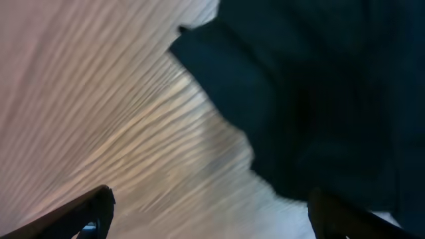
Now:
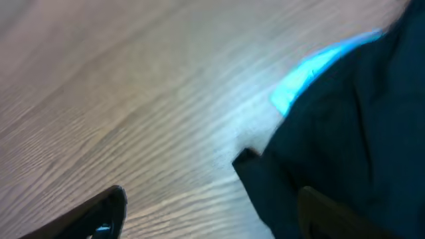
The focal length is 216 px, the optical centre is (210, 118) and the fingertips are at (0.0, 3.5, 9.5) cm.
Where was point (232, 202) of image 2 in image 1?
[188, 116]
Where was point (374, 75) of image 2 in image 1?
out of view
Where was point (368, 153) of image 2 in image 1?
out of view
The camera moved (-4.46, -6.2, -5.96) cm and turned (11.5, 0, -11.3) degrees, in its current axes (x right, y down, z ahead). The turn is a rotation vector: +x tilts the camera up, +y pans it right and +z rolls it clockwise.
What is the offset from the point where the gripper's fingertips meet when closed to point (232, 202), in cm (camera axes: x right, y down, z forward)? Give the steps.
Match in image 1: (188, 116)
Lens distortion: small
With the camera's turn undone = (188, 116) rotated by (-11.5, 0, 11.3) degrees = (184, 155)
Parallax in x = 184 − 232 = -48 px
Pixels from centre = 184 − 210 = -26 px
Depth = (focal length × move right − pixels from centre × move ahead) / parallax = (216 × (-4.46) − (-26) × (-5.96)) / (-48) = (-963.36 − 154.96) / (-48) = -1118.32 / (-48) = 23.3 cm
Right of the camera = (x − centre x) × depth / focal length = (232 − 210) × 23.3 / 216 = 2.4 cm
Down from the camera = (y − centre y) × depth / focal length = (202 − 118) × 23.3 / 216 = 9.1 cm
From the fingertips = (right, down, depth) − fingertips = (2.4, 9.1, 23.3) − (0.0, 3.5, 9.5) = (2.4, 5.6, 13.8) cm
Would closing now pinch that exact spot? no
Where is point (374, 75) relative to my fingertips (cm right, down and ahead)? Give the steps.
Match in image 1: out of view, so can't triangulate
Depth ≈ 17.4 cm
Right of the camera = (x − centre x) × depth / focal length = (374 − 210) × 17.4 / 216 = 13.2 cm
Down from the camera = (y − centre y) × depth / focal length = (75 − 118) × 17.4 / 216 = -3.5 cm
From the fingertips = (right, down, depth) − fingertips = (13.2, -3.5, 17.4) − (0.0, 3.5, 9.5) = (13.2, -7.0, 7.9) cm
Would closing now pinch that exact spot? no
